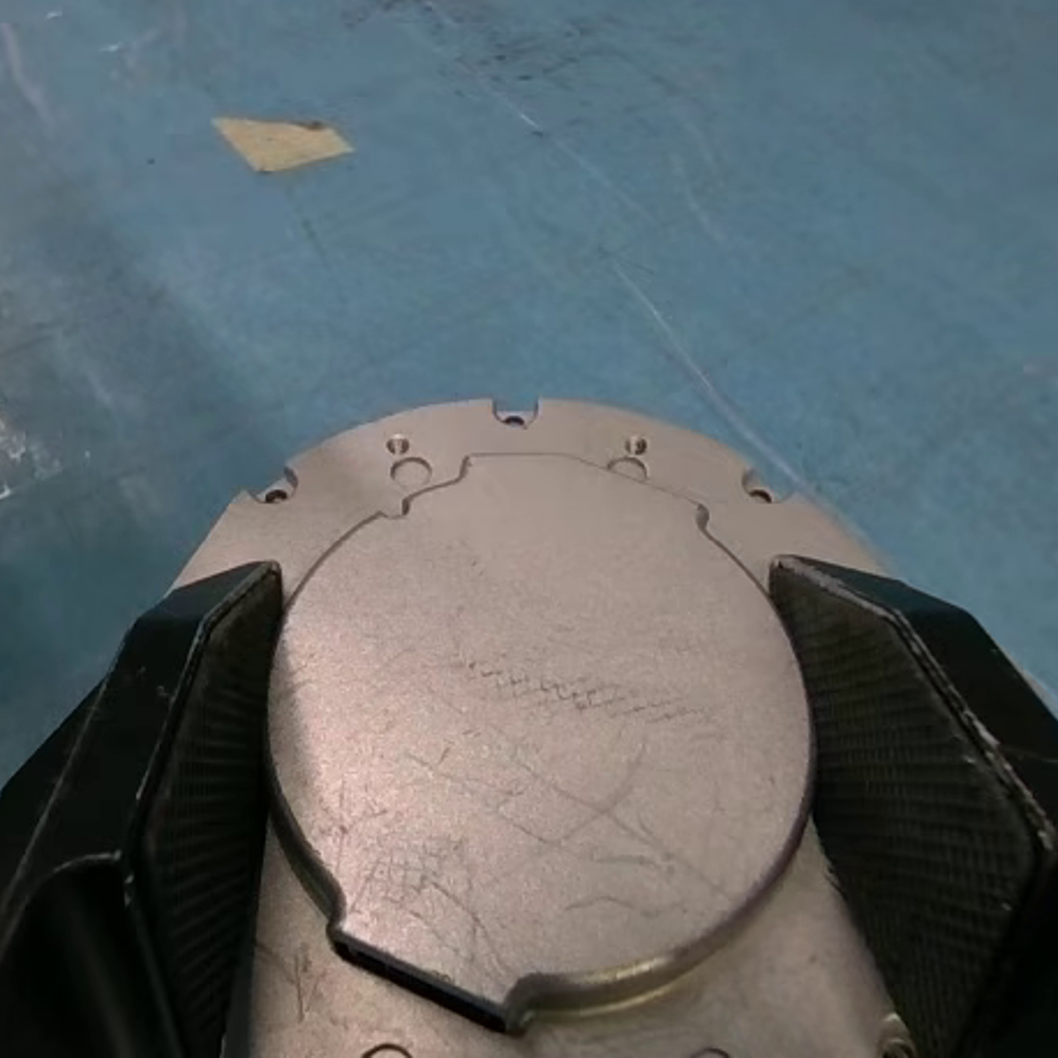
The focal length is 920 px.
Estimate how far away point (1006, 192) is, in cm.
22.0
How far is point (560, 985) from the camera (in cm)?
7.2
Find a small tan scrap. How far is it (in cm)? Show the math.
Location: (276, 146)
Endpoints: (233, 144), (353, 151)
Apparent size = sqrt((353 - 233)^2 + (151 - 144)^2) = 120 px
True size ≈ 2.9 cm
Depth = focal length * true size / apparent size = 920 * 2.9 / 120 = 22.2 cm
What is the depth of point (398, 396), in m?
0.17
